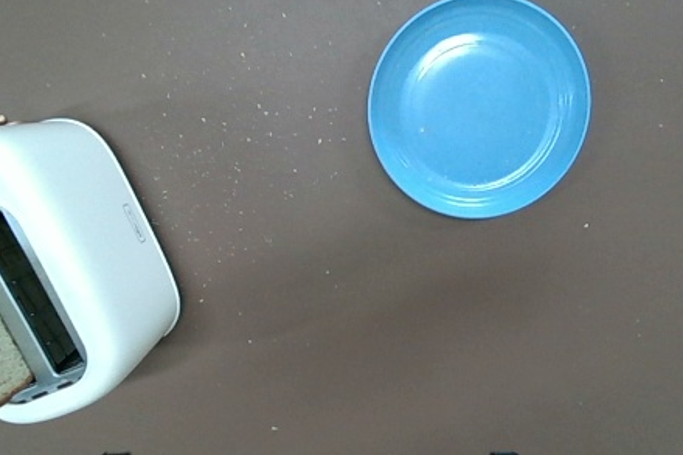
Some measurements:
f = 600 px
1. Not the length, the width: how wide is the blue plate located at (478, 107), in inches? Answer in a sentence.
The width of the blue plate located at (478, 107) is 8 inches.
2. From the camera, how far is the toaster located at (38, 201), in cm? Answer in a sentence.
The estimated depth of the toaster located at (38, 201) from the camera is 42 centimeters.
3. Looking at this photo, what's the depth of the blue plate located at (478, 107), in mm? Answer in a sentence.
The blue plate located at (478, 107) is at a depth of 550 millimeters.
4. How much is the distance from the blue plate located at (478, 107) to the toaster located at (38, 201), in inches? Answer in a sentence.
The straight-line distance between the blue plate located at (478, 107) and the toaster located at (38, 201) is 15 inches.
